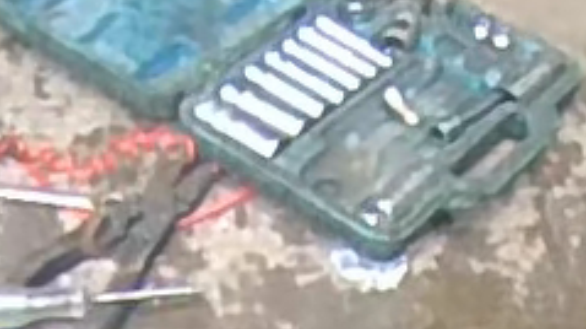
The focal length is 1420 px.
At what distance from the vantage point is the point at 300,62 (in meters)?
0.94

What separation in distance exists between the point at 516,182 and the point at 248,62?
19.1cm

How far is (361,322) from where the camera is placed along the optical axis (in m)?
0.85

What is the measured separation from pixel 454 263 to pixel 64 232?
24.2cm

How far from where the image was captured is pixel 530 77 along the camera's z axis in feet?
3.16

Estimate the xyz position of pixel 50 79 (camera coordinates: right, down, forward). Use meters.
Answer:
(-0.165, -0.057, 0.972)

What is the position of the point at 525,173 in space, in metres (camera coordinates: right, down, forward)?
(0.152, 0.006, 0.924)

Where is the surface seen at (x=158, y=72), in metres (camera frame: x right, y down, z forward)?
(-0.087, -0.060, 0.929)

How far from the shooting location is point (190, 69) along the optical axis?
0.93 meters

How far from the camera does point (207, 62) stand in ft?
3.08

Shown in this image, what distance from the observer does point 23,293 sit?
0.82 m

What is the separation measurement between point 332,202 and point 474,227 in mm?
104

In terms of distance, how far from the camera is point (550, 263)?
89.0 cm

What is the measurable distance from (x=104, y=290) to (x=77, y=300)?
0.069 feet

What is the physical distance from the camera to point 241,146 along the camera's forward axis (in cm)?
88.0

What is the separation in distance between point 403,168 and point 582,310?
0.14 meters

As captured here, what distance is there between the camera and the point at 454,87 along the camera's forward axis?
952 mm

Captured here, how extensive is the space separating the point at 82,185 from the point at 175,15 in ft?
0.46
